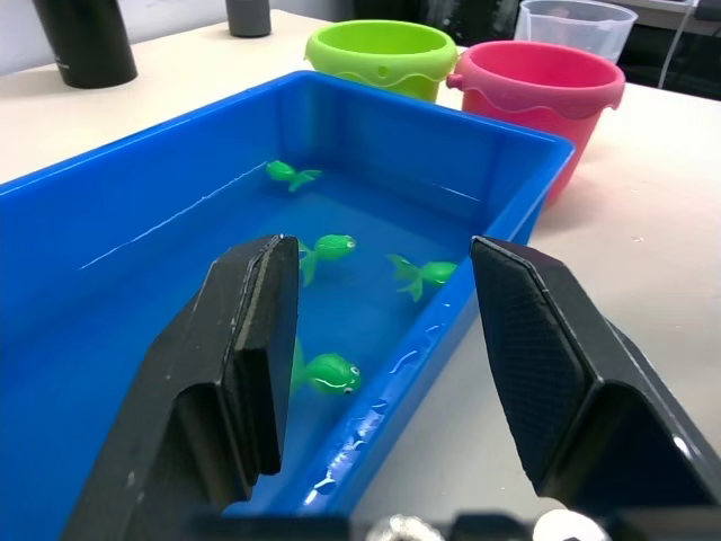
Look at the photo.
### Report the depth value at the surface at (322, 291). In inches, please. No need to be exact.
About 9 inches.

### how far the surface at (56, 87) from the surface at (128, 306)
In inches, please. No need to be exact.
It's about 16 inches.

### How distant is the surface at (322, 291) from the surface at (43, 202), in inches? No need to be exact.
5 inches

### How far from the surface at (403, 284) is the surface at (65, 171), in inches? No need to be exact.
7 inches

### Camera-to-surface at (56, 87) range, in inches? No need to be exact.
Looks like 19 inches.

### Estimate the distance from the camera to the surface at (354, 209). In inches, please. No need to be exact.
11 inches or so.

### How far does the surface at (43, 202) lie from the point of view of this shot, in inches? No need to be exact.
Somewhere near 8 inches.

